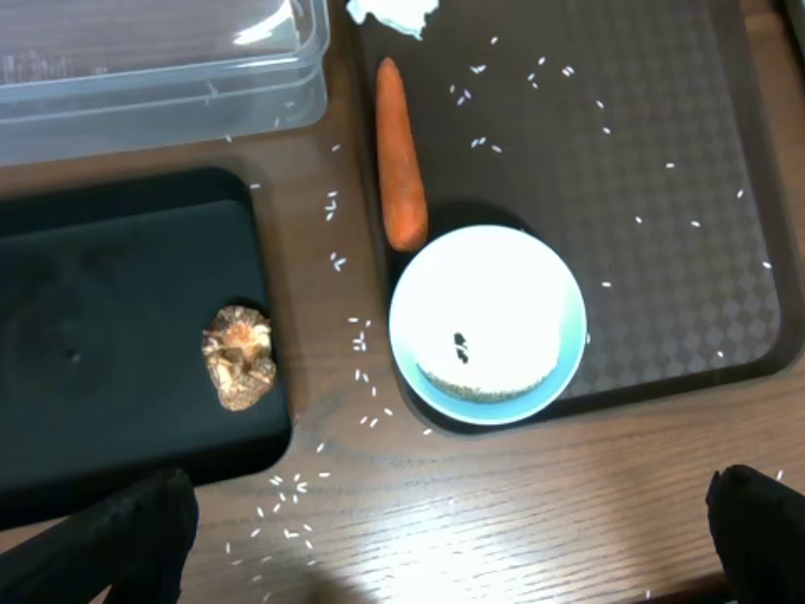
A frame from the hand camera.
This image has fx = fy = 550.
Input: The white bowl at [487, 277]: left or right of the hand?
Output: Right.
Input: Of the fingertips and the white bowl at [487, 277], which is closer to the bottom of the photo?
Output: The fingertips.
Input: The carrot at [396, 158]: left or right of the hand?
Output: Left.
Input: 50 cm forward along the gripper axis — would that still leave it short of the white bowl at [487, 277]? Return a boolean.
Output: False
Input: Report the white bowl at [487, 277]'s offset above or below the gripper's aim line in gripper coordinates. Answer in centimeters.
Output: Down 7.0 cm.
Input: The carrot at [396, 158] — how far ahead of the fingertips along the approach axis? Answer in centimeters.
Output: Around 29.0 cm.
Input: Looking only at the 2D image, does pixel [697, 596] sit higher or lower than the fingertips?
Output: Lower.
